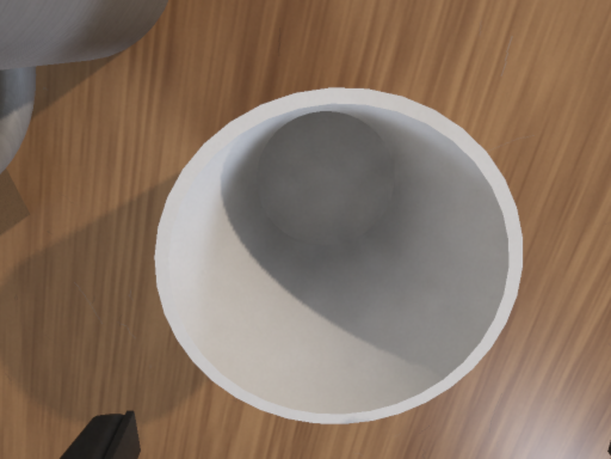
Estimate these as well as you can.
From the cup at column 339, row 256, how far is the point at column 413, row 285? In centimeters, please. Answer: 4.1cm.
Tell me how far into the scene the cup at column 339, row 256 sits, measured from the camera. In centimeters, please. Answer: 19.1cm.
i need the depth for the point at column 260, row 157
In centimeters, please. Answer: 18.7cm.
